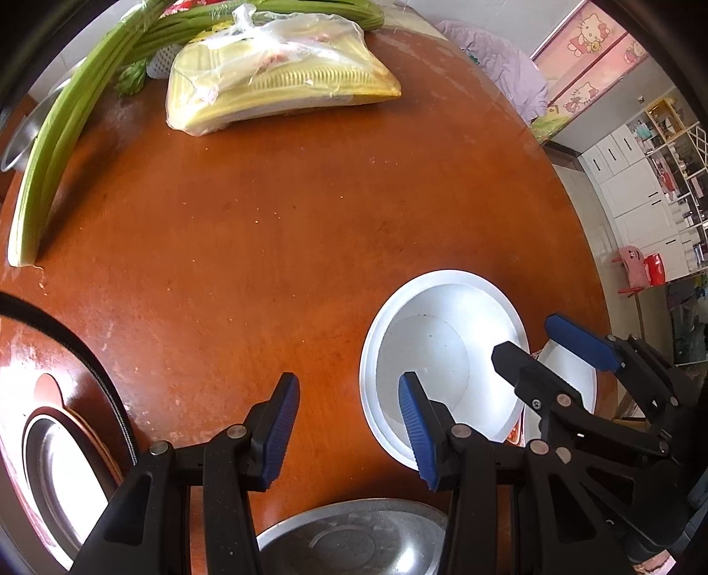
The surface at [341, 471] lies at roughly 15.6 cm from the camera.
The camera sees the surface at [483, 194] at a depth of 22.7 cm.
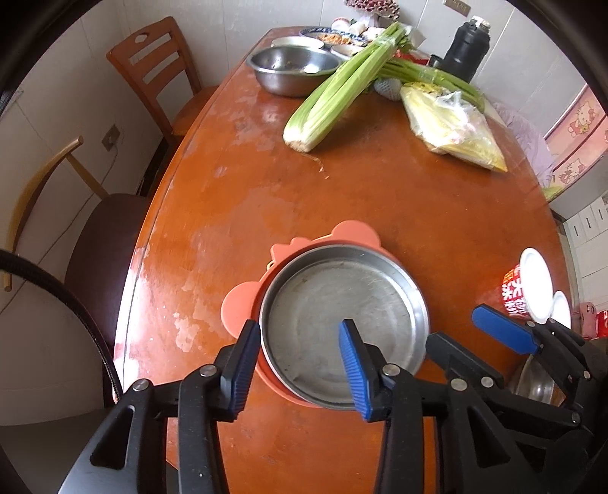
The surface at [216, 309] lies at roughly 21.1 cm from the camera.
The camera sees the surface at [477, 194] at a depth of 29.3 cm.
